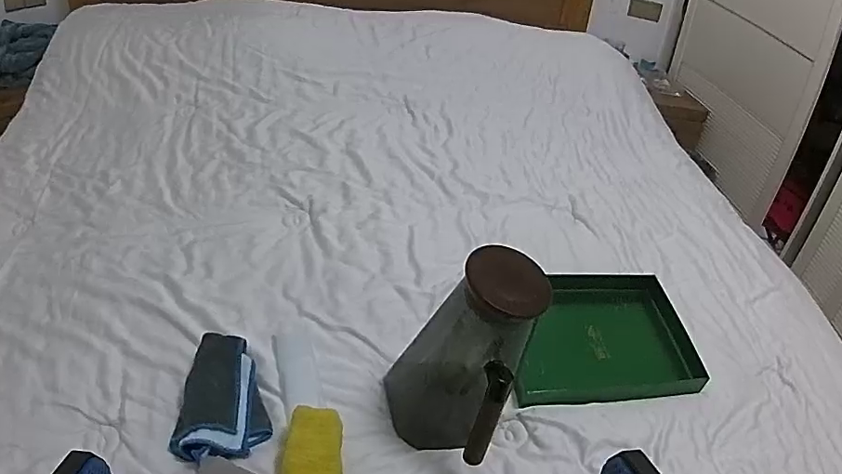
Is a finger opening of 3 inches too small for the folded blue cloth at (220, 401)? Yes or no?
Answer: yes
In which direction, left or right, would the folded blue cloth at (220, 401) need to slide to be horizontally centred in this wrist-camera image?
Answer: right
